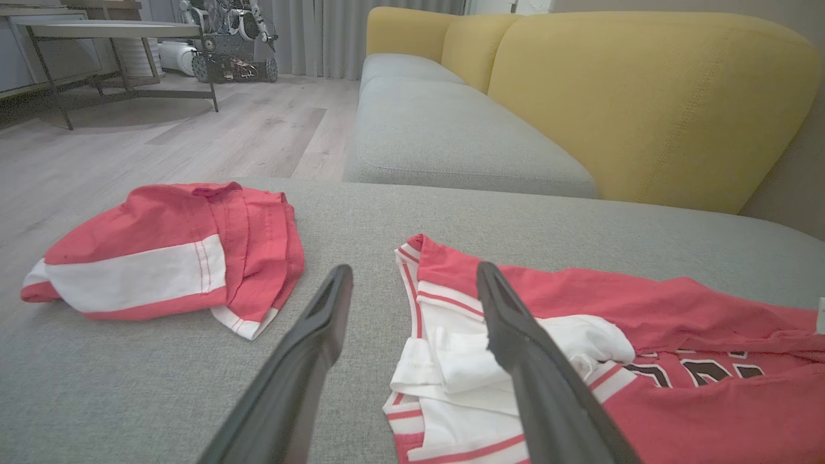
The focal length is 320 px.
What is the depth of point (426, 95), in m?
1.075
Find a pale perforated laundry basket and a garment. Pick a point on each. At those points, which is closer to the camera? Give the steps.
Pale perforated laundry basket: pixel (133, 55), depth ~ 223.0 cm
Garment: pixel (193, 249), depth ~ 23.5 cm
Depths: 23.5 < 223.0
Closer to the camera: garment
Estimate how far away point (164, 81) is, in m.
2.488
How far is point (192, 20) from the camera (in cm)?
262.6
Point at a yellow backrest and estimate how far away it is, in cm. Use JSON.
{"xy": [668, 94], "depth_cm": 58.6}
